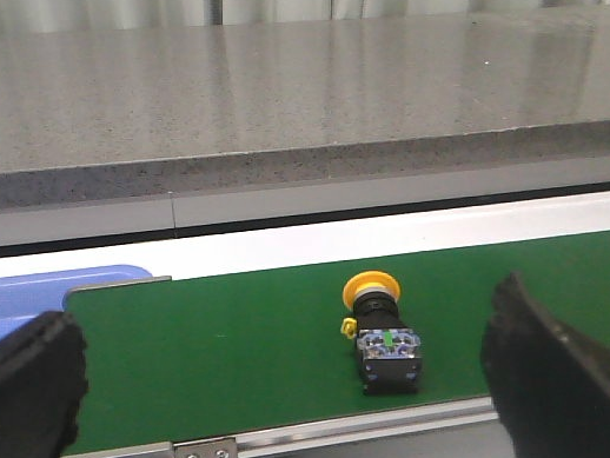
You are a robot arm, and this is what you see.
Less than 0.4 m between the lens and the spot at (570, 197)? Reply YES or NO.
NO
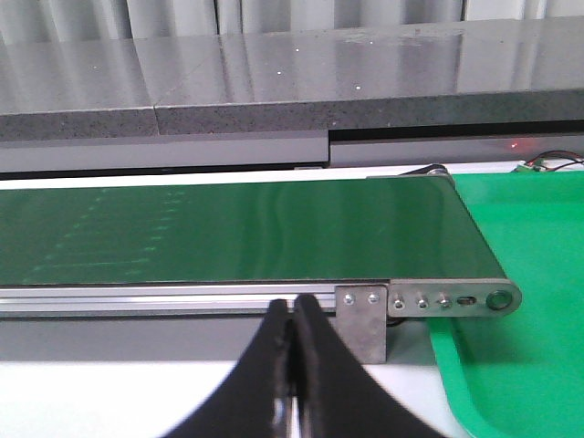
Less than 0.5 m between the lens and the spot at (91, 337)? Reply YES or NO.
YES
